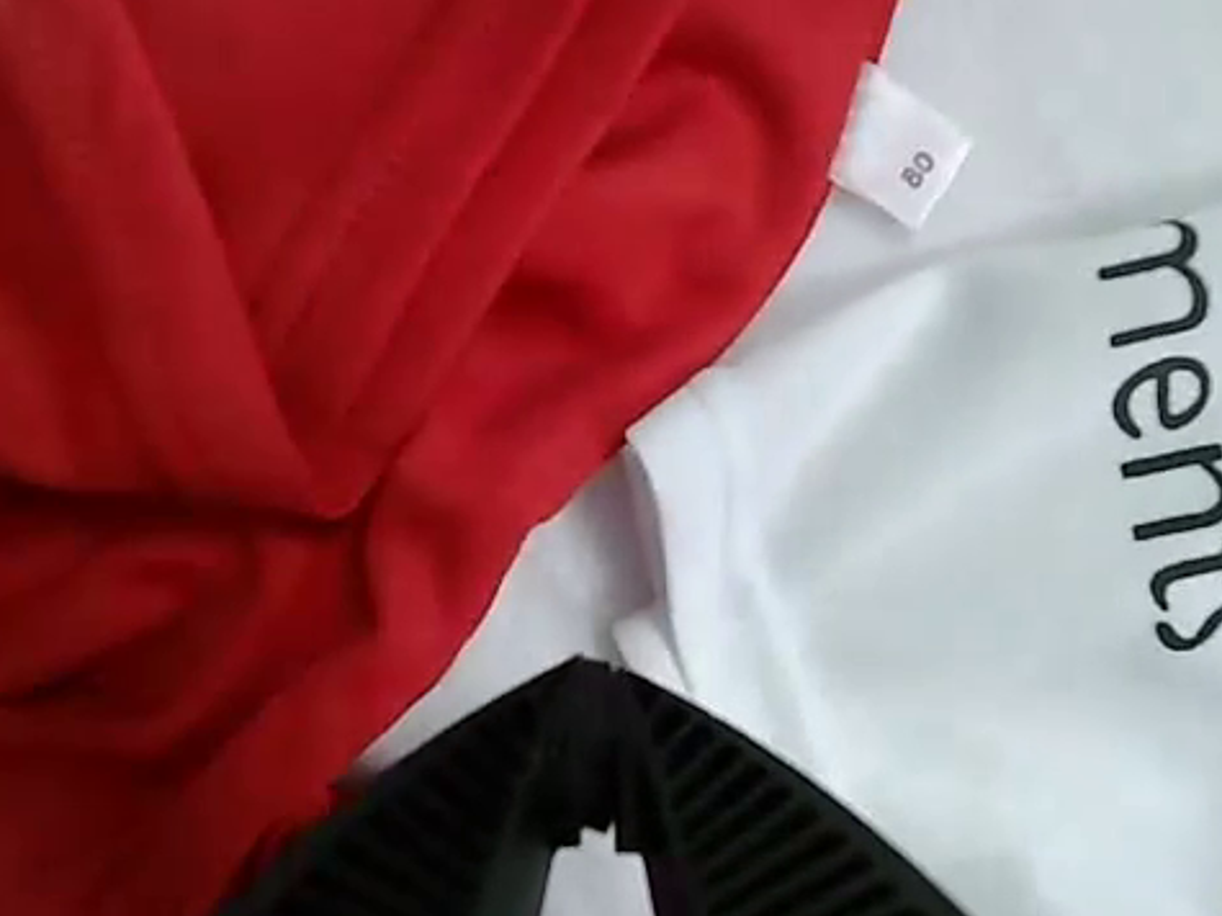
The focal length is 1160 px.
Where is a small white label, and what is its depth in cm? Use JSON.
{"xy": [904, 153], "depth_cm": 15.5}
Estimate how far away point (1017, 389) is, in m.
0.17
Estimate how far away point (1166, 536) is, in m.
0.17
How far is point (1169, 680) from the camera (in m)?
0.18
